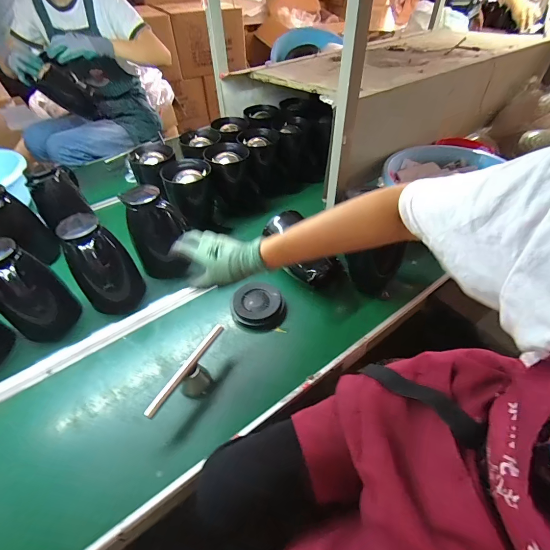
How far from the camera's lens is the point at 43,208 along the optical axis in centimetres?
87.0

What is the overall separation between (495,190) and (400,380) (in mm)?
324

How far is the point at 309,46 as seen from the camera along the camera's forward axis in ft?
4.886

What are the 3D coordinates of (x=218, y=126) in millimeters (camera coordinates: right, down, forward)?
(-197, -518, 1094)

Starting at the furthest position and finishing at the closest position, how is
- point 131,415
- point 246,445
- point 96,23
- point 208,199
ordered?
1. point 96,23
2. point 208,199
3. point 131,415
4. point 246,445

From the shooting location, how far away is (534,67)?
1193 millimetres

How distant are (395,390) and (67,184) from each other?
0.969m

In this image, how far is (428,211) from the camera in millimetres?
353

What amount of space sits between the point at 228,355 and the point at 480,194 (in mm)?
531

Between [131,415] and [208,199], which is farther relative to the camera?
[208,199]

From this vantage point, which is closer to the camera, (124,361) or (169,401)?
(169,401)

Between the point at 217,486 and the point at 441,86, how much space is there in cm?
127.7

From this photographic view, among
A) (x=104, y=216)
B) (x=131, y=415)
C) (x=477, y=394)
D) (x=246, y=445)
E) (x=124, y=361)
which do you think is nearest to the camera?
(x=477, y=394)

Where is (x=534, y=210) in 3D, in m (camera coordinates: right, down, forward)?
(0.195, -0.048, 0.236)

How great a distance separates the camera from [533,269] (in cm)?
24.6

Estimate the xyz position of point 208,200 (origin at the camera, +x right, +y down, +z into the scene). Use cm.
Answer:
(-19.7, -22.2, 93.4)

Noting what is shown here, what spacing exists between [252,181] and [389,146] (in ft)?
2.136

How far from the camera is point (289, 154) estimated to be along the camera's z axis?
102.5 cm

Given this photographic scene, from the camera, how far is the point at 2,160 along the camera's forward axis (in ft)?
3.470

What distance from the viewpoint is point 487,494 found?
0.349 m

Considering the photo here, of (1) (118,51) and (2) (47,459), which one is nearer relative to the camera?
(2) (47,459)

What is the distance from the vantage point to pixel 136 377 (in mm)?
636

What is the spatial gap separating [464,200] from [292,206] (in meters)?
0.788
